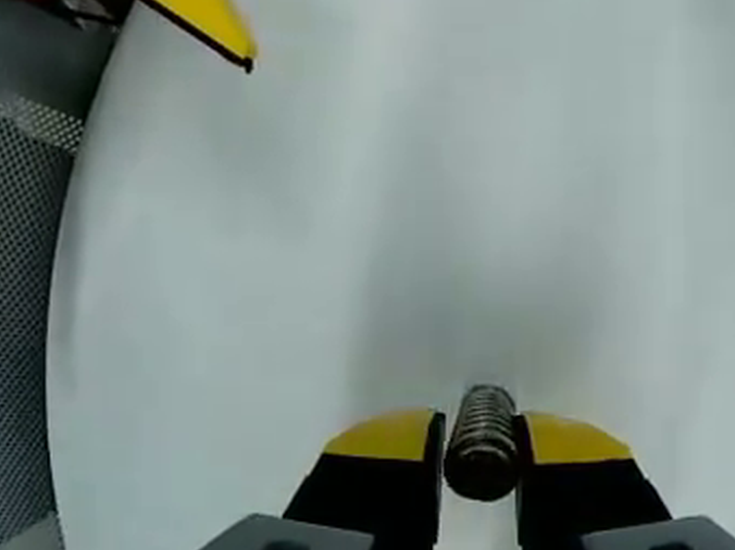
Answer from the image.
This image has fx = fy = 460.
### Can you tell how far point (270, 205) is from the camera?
16.1 centimeters

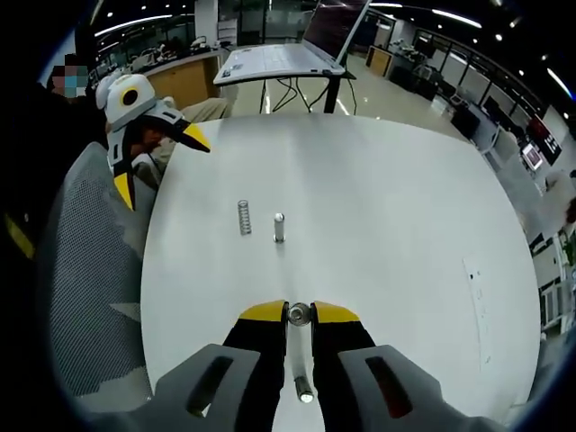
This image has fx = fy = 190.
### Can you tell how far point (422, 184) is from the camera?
35.5 centimeters

